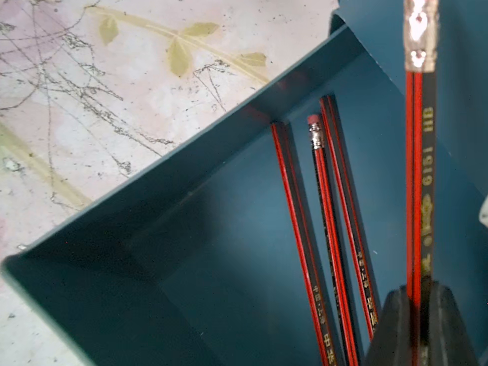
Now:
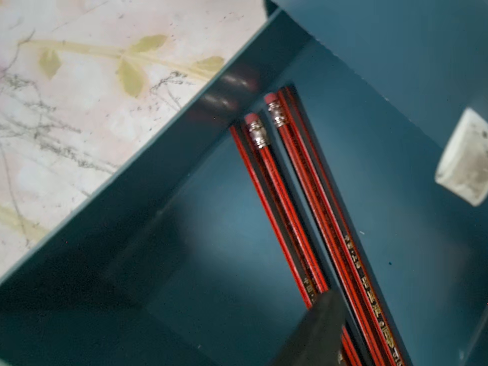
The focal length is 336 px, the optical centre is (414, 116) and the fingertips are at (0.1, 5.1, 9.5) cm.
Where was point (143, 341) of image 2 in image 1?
[153, 317]
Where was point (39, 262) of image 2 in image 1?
[80, 223]
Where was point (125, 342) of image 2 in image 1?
[138, 314]
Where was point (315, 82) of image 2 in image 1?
[354, 95]
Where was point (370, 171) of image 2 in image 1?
[392, 192]
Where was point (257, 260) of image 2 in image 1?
[273, 257]
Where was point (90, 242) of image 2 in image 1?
[125, 212]
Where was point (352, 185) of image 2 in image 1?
[373, 202]
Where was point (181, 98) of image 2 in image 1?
[221, 86]
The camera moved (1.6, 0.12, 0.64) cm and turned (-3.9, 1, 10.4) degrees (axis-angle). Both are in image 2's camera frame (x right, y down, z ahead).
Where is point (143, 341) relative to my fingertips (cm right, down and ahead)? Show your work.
Match in image 1: (153, 317)
Lens distortion: small
With the camera's turn undone = (153, 317) rotated by (3.9, -1, -10.4) degrees = (192, 332)
Disparity in x = 192 - 143 = 49 px
Pixels from centre = 192 - 414 = -222 px
Depth = (focal length × move right - pixels from centre × move ahead) / disparity = (336 × 1.6 - (-222) × 0.64) / 49 = (537.6 - (-142.08)) / 49 = 679.68 / 49 = 13.9 cm
Right of the camera ≈ -11.3 cm
Down from the camera ≈ 8.7 cm
Offset = (right, down, depth) - fingertips = (-11.3, 8.7, 13.9) - (0.1, 5.1, 9.5) = (-11.4, 3.6, 4.4) cm
Between the fingers? no
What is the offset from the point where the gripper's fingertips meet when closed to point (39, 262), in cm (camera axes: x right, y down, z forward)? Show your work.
Match in image 1: (80, 223)
Lens distortion: small
With the camera's turn undone = (80, 223) rotated by (3.9, -1, -10.4) degrees = (100, 258)
Disparity in x = 100 - 39 = 61 px
Pixels from centre = 100 - 414 = -314 px
Depth = (focal length × move right - pixels from centre × move ahead) / disparity = (336 × 1.6 - (-314) × 0.64) / 61 = (537.6 - (-200.96)) / 61 = 738.56 / 61 = 12.1 cm
Right of the camera ≈ -13.6 cm
Down from the camera ≈ 4.9 cm
Offset = (right, down, depth) - fingertips = (-13.6, 4.9, 12.1) - (0.1, 5.1, 9.5) = (-13.7, -0.2, 2.6) cm
Between the fingers? no
